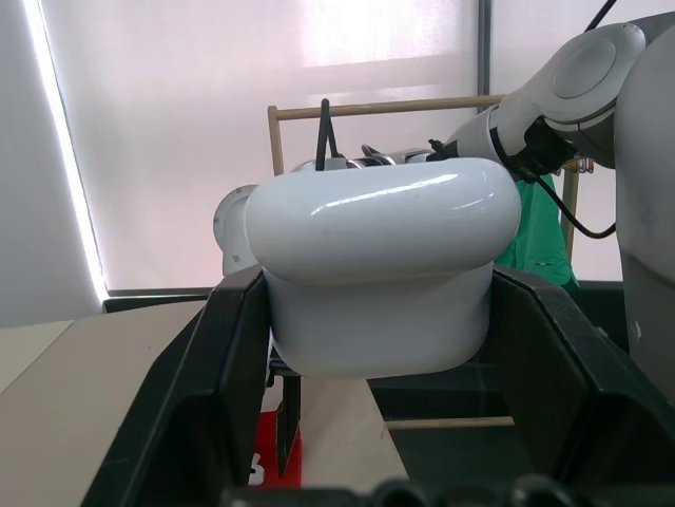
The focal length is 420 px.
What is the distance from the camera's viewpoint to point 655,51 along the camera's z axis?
0.252 meters

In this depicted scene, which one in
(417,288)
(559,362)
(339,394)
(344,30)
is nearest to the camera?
(559,362)

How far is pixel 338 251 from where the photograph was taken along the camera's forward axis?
0.075m

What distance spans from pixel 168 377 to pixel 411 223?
4.8 cm

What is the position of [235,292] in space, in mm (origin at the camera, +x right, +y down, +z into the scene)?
(-21, 7, 84)

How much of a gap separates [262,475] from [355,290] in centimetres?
26.9

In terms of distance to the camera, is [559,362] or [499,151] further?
[499,151]

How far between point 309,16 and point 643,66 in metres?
0.971

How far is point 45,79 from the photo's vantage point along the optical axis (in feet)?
3.559

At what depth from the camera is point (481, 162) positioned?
81 millimetres

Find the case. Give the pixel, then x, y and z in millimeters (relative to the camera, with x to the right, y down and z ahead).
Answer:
[379, 264], at (8, 2, 77)

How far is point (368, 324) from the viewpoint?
8.9cm

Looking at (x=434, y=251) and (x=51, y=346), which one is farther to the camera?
(x=51, y=346)

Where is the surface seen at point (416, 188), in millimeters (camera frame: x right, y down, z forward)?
(14, -12, 76)

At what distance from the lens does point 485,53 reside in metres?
1.047

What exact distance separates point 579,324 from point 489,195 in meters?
0.026

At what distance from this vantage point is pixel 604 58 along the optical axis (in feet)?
0.893

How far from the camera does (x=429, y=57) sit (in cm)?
106.7
